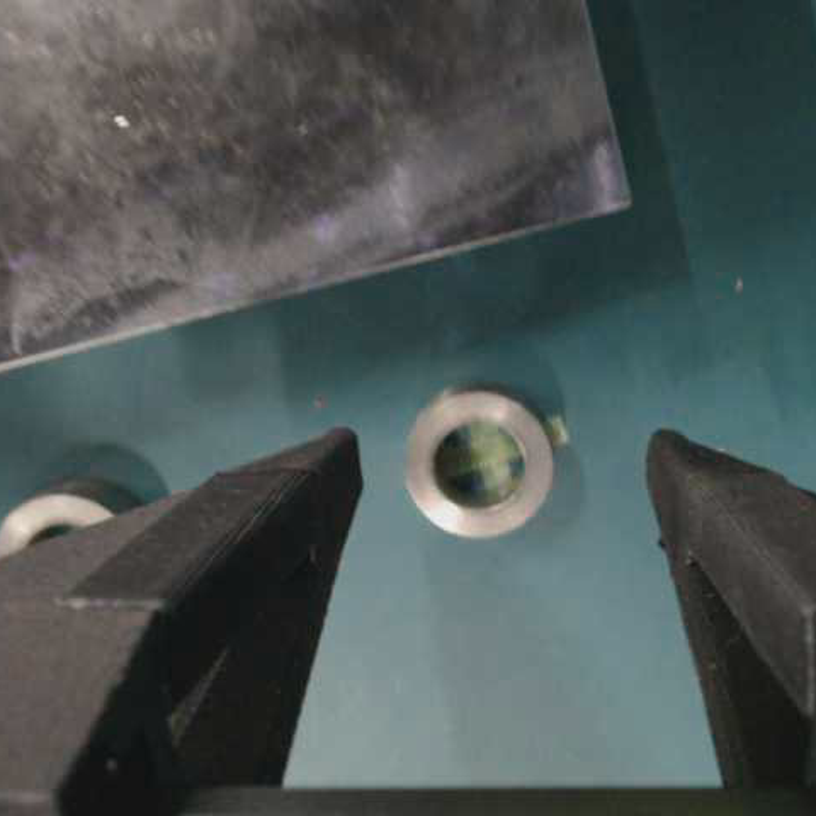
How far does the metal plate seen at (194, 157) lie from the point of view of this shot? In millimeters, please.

158 mm, roughly.

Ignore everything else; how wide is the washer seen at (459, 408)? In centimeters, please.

It measures about 2.5 cm.

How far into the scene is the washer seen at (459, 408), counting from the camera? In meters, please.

Its depth is about 0.183 m.

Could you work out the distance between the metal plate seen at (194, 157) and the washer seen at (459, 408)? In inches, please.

They're about 2.2 in apart.

